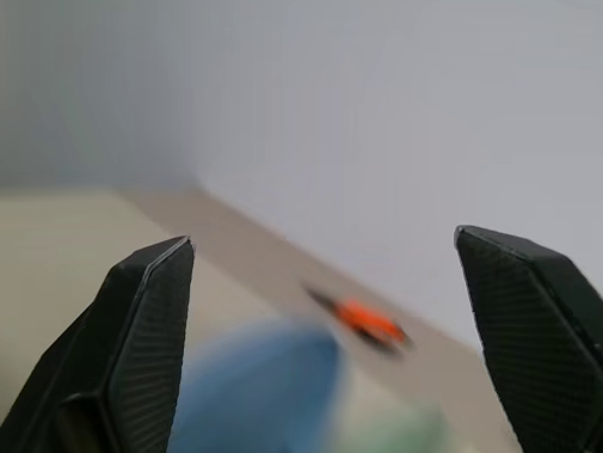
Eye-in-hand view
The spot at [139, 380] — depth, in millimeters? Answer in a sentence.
The spot at [139, 380] lies at roughly 66 millimeters from the camera.

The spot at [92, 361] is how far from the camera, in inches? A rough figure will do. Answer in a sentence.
The range from the camera to the spot at [92, 361] is 2 inches.

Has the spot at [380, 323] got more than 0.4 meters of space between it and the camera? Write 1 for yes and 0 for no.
1

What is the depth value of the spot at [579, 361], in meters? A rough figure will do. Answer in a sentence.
The camera sees the spot at [579, 361] at a depth of 0.06 meters.

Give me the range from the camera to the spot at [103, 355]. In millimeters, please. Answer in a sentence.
The estimated depth of the spot at [103, 355] from the camera is 60 millimeters.

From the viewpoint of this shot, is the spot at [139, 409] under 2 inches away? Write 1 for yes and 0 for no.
0

